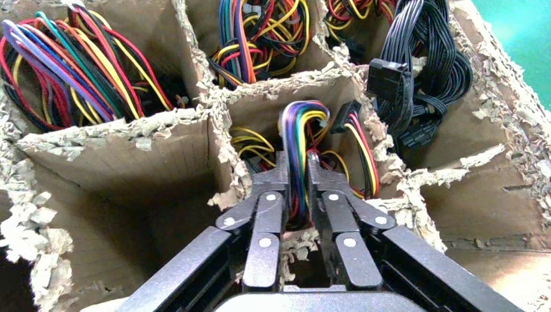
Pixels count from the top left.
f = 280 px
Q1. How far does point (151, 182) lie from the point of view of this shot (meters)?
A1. 0.211 m.

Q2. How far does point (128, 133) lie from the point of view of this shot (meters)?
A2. 0.146 m.

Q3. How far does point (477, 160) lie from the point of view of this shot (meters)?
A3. 0.193 m.

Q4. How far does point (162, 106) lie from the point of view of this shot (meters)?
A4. 0.187 m.

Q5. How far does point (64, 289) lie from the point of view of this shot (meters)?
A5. 0.118 m.

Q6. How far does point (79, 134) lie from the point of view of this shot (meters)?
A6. 0.136 m.

